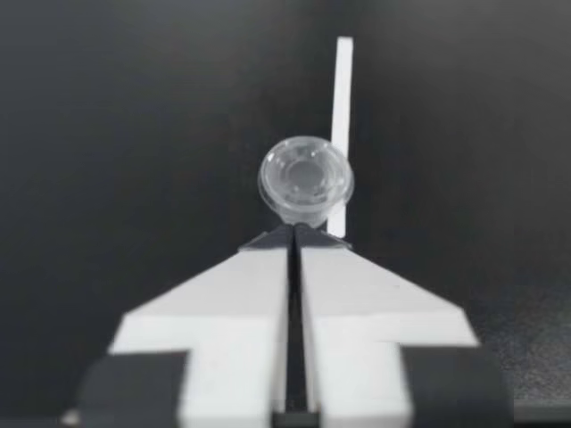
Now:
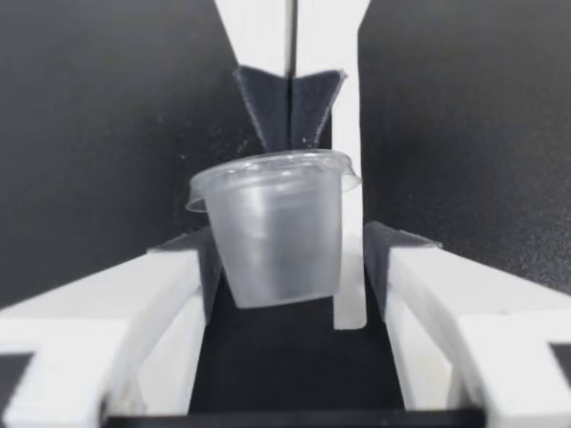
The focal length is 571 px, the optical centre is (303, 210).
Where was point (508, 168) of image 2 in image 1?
[428, 160]
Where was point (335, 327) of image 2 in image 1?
[328, 234]
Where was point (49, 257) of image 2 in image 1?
[175, 191]
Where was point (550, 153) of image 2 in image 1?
[453, 154]
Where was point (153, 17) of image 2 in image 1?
[232, 66]
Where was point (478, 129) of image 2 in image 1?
[415, 139]
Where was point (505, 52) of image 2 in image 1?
[435, 97]
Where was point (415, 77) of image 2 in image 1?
[382, 108]
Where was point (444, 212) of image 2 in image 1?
[391, 181]
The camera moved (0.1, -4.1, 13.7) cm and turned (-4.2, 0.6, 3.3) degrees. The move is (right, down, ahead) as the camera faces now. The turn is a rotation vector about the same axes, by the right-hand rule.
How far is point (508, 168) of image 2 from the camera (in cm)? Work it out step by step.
In image 1: (428, 160)
Lens distortion: small
Corrected for the turn = (428, 160) rotated by (4.2, -0.6, -3.3) degrees = (419, 111)
Parallax in x = 419 - 508 = -89 px
Pixels from centre = 419 - 303 = 116 px
Depth = (focal length * move right - pixels from centre * move ahead) / parallax = (571 * 0.1 - 116 * 13.7) / (-89) = (57.1 - 1589.2) / (-89) = -1532.1 / (-89) = 17.2 cm
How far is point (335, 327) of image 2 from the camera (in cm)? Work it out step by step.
In image 1: (328, 234)
Lens distortion: small
Corrected for the turn = (328, 234) rotated by (4.2, -0.6, -3.3) degrees = (322, 191)
Parallax in y = 191 - 327 = -136 px
Pixels from centre = 191 - 210 = -19 px
Depth = (focal length * move down - pixels from centre * move ahead) / parallax = (571 * (-4.1) - (-19) * 13.7) / (-136) = (-2341.1 - (-260.3)) / (-136) = -2080.8 / (-136) = 15.3 cm
